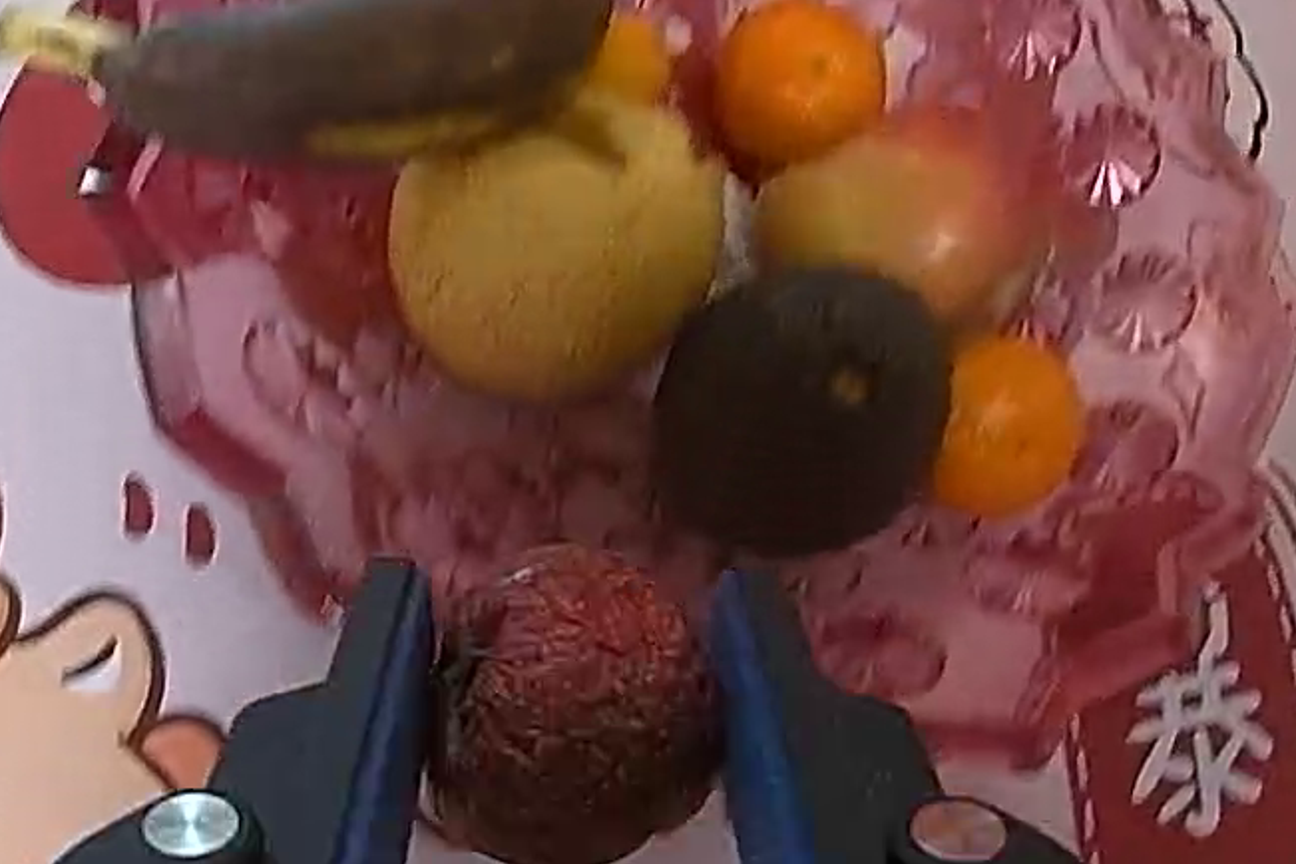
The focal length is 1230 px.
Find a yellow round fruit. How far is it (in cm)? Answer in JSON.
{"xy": [548, 247], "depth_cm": 22.8}
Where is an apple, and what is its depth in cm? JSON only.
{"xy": [908, 206], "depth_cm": 25.5}
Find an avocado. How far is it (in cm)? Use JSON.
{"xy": [801, 411], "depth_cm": 20.4}
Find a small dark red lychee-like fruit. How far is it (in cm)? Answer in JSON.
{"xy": [576, 711], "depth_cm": 10.6}
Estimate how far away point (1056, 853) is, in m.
0.074
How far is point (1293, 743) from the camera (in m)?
0.288
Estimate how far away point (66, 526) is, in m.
0.247
